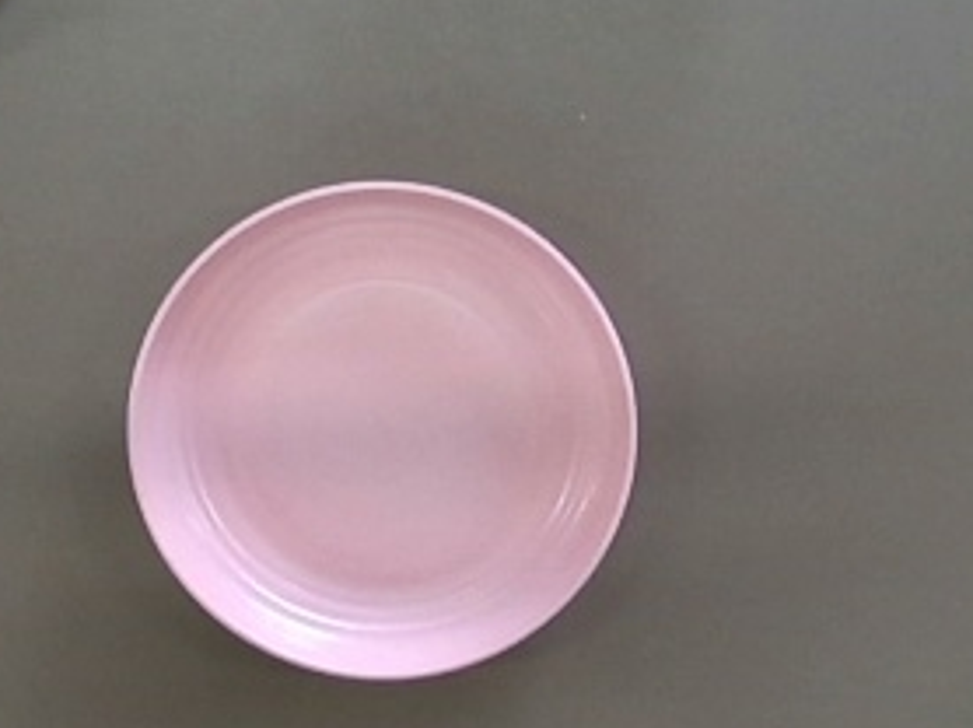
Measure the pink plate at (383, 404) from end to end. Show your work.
Real size: about 19.5 cm
Opposite edges: (131, 430), (635, 430)
Size in the image = 635 - 131 = 504 px
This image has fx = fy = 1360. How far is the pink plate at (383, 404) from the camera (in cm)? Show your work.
Distance = focal length * real size / size in the image = 1360 * 19.5 / 504 = 52.6 cm
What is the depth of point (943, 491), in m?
0.554
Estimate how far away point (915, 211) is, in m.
0.536
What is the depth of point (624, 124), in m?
0.532
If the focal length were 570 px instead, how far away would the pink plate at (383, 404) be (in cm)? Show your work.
Distance = focal length * real size / size in the image = 570 * 19.5 / 504 = 22.1 cm
